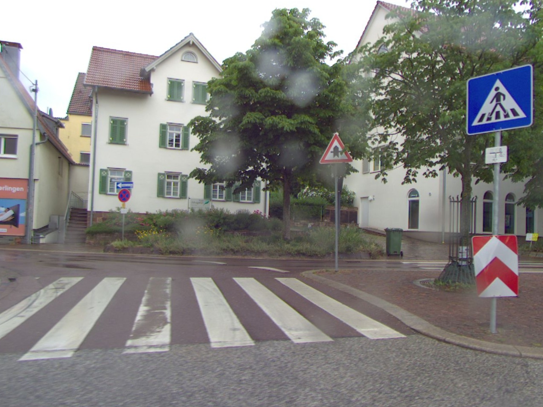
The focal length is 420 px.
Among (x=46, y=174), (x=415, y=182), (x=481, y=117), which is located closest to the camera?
(x=481, y=117)

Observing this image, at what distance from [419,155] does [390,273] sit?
2.81 meters

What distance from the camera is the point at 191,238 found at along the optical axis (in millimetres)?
17171

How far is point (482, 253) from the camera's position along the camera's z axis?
5623 mm

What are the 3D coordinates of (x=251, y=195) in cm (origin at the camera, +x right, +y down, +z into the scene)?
(-125, -47, 2510)

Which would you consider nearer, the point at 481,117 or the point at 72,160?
the point at 481,117

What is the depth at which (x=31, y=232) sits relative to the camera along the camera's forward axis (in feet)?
68.3

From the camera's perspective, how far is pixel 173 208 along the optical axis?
21.7 meters

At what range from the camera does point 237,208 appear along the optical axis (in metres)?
24.5

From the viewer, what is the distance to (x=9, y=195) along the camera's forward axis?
20.5 metres

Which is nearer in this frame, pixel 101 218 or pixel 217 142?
pixel 217 142

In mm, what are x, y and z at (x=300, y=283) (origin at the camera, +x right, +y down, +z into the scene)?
(604, 1638, 8992)

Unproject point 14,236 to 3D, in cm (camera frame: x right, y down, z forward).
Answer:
(-1287, 157, 2007)

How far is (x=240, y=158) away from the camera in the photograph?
1712cm

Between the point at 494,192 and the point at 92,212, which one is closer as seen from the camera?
the point at 92,212

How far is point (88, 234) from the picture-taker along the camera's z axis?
19.8m

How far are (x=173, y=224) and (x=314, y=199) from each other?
1121 centimetres

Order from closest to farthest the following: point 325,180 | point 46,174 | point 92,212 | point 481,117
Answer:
point 481,117
point 325,180
point 92,212
point 46,174

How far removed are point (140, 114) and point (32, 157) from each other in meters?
5.98

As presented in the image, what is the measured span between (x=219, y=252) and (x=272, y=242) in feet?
7.12

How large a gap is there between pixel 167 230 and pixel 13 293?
27.9 ft

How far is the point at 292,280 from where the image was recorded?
9239 millimetres

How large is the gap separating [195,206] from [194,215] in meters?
1.40
